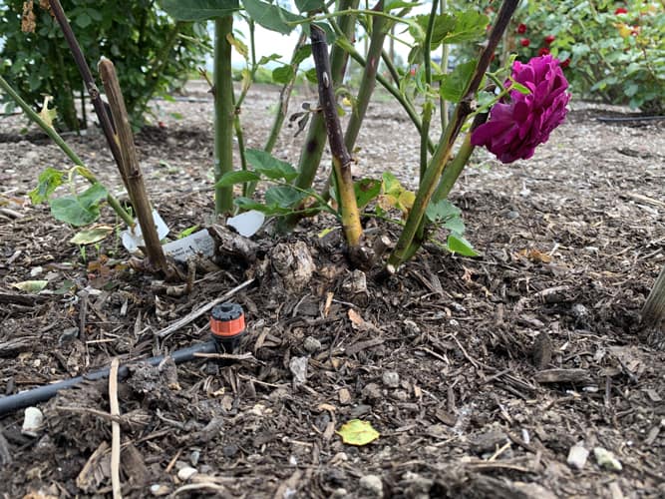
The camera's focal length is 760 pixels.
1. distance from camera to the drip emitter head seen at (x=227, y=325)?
22.5 inches
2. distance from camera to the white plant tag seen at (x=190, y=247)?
27.8 inches
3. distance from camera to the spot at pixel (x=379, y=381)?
22.5 inches
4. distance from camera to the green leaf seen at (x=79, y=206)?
23.2 inches
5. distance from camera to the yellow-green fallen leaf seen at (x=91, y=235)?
29.5 inches
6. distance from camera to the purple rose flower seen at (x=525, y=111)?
21.9 inches
